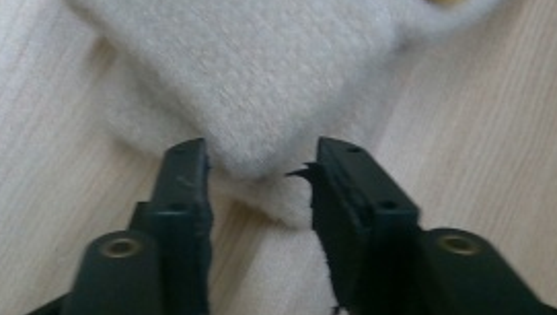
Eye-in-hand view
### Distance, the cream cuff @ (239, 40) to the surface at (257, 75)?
0.010 m.

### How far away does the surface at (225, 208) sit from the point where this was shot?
0.132 m.

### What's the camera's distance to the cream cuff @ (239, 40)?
0.114 m.

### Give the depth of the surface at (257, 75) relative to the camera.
0.113 m.

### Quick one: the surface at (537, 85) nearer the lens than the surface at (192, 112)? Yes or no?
No.

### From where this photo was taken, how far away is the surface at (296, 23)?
0.115 m.

